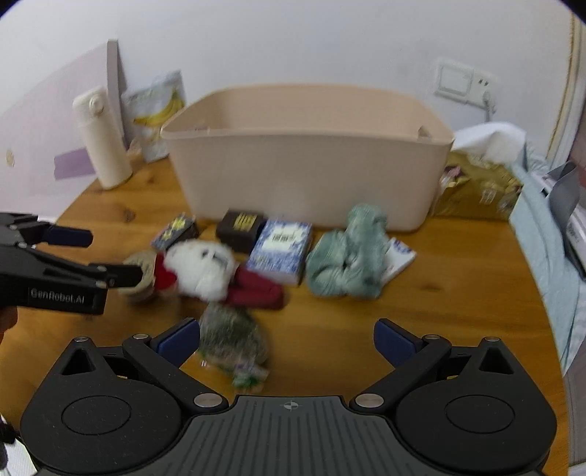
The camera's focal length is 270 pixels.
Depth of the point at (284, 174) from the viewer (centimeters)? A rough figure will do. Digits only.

23

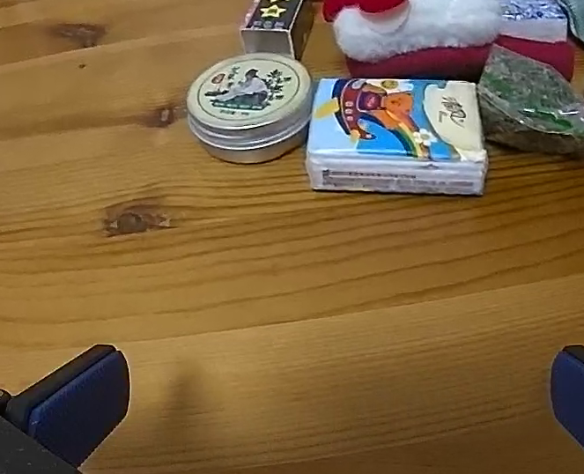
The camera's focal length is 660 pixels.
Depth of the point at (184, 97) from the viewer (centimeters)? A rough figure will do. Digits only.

30

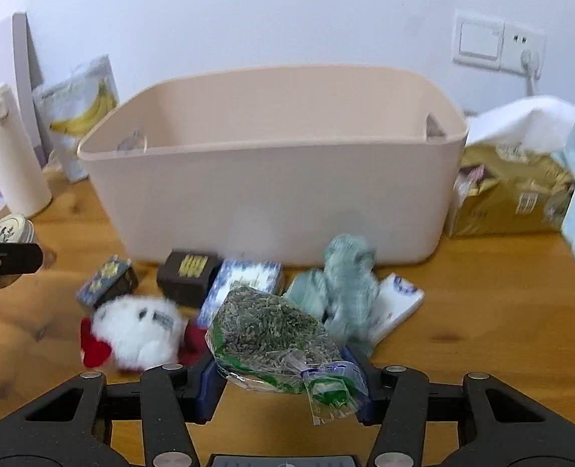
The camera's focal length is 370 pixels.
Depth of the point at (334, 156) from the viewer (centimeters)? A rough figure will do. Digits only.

22

